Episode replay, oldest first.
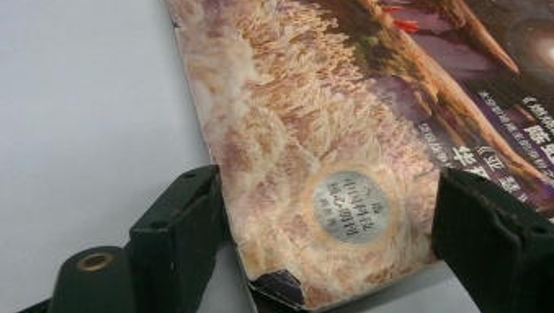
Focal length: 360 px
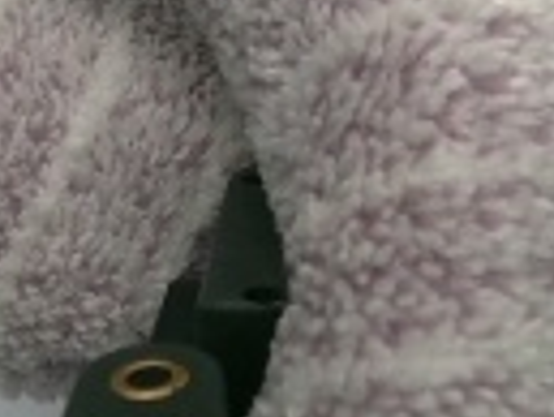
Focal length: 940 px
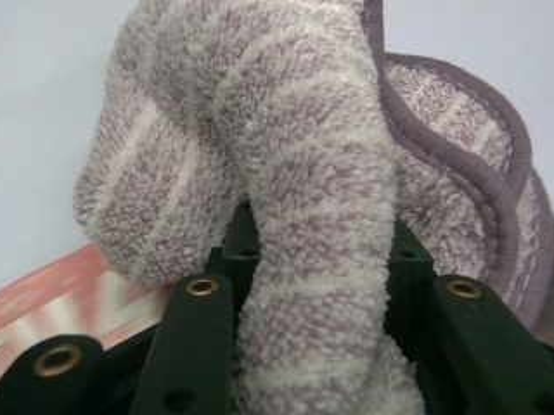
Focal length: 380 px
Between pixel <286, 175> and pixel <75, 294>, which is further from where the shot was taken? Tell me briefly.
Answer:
Pixel <75, 294> is more distant.
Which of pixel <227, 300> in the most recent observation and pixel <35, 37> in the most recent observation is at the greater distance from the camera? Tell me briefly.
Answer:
The more distant is pixel <35, 37> in the most recent observation.
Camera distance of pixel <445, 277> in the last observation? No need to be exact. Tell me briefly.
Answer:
0.07m.
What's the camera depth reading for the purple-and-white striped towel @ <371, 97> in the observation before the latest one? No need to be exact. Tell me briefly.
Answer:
Somewhere near 0.06m.
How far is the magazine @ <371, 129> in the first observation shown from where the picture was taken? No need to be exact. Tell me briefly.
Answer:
Approximately 0.12m.
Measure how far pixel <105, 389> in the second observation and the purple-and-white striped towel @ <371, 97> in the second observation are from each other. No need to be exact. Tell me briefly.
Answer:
I'd say 0.03m.
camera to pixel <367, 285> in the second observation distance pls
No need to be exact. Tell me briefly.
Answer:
Estimated at 0.06m.
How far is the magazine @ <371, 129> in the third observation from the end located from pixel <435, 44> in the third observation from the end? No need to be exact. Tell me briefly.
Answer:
It's about 0.06m.
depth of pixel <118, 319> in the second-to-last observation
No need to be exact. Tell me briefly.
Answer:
It's 0.09m away.
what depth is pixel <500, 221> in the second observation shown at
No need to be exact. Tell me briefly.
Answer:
Around 0.06m.
